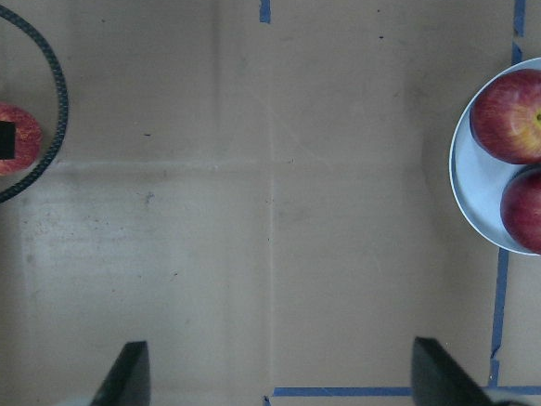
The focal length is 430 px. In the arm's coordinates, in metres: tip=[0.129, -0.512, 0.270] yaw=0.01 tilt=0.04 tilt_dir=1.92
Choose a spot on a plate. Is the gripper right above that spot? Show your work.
Plate: pixel (480, 177)
Going straight down, the gripper lands at: (263, 234)
Offset right in the picture ≈ 0.207 m
Offset up in the picture ≈ 0.051 m
Picture right, in the arm's axes = (cos(yaw), sin(yaw)) = (cos(0.01), sin(0.01)) = (1.000, 0.010)
Picture up, in the arm's axes = (-sin(yaw), cos(yaw)) = (-0.010, 1.000)
Move = offset right × picture right + offset up × picture up = 0.207 × (1.000, 0.010) + 0.051 × (-0.010, 1.000) = (0.206, 0.053) m
Target = tip + move = (0.129, -0.512) + (0.206, 0.053) = (0.335, -0.459) m
Length of the move = √(0.206² + 0.053²) = 0.213 m
Lined up (within 0.02 m)? 0.213 ≥ 0.02, so no
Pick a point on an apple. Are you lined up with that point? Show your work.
Apple: pixel (505, 115)
Going straight down, the gripper lands at: (263, 234)
Offset right in the picture ≈ 0.193 m
Offset up in the picture ≈ 0.103 m
Picture right, in the arm's axes = (cos(yaw), sin(yaw)) = (cos(0.01), sin(0.01)) = (1.000, 0.010)
Picture up, in the arm's axes = (-sin(yaw), cos(yaw)) = (-0.010, 1.000)
Move = offset right × picture right + offset up × picture up = 0.193 × (1.000, 0.010) + 0.103 × (-0.010, 1.000) = (0.192, 0.105) m
Target = tip + move = (0.129, -0.512) + (0.192, 0.105) = (0.321, -0.407) m
Length of the move = √(0.192² + 0.105²) = 0.219 m
Lined up (within 0.02 m)? 0.219 ≥ 0.02, so no
